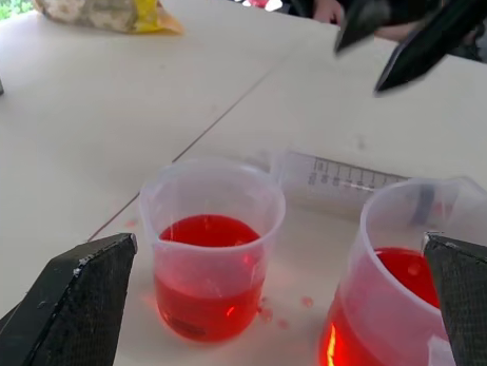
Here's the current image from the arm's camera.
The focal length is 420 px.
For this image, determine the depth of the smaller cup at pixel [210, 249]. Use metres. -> Approximately 0.195 m.
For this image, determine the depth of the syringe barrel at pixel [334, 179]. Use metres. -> Approximately 0.340 m.
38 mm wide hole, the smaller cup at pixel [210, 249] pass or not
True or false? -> false
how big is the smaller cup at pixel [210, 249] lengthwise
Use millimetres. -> Probably 105 mm.
